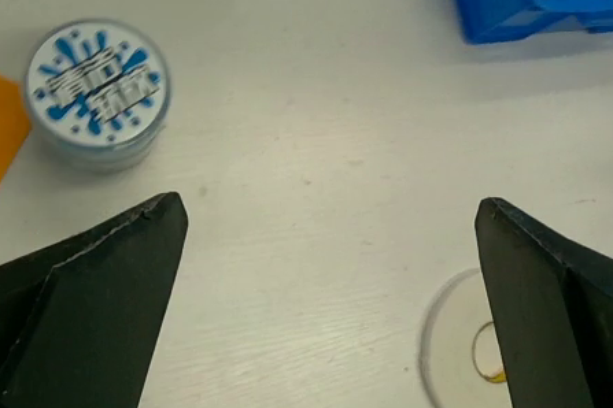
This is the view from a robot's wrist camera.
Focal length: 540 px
To back off from the small round jar, should the gripper slide right or left? Answer: right
If we drive the gripper forward 200 mm, do the fingertips go past the point where they'd be even with the small round jar? Answer: yep
